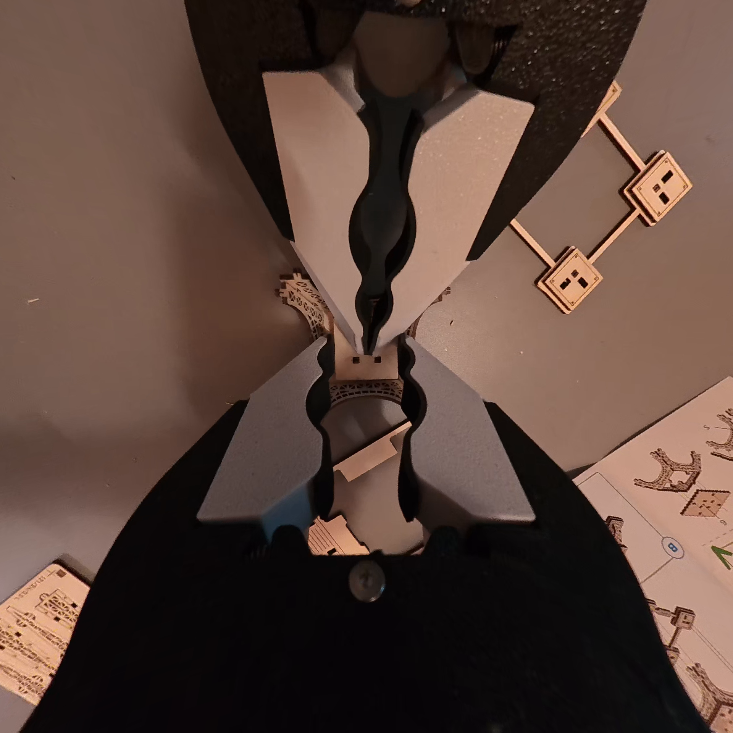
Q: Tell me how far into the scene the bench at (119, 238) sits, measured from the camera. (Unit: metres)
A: approximately 0.144 m
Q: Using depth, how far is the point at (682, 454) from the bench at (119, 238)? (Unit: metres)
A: approximately 0.315 m
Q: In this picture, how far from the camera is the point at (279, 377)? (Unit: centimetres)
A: approximately 10.3 cm
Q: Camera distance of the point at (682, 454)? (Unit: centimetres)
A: approximately 17.3 cm
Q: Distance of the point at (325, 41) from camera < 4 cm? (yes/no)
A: no
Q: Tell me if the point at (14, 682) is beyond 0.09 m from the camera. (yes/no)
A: yes
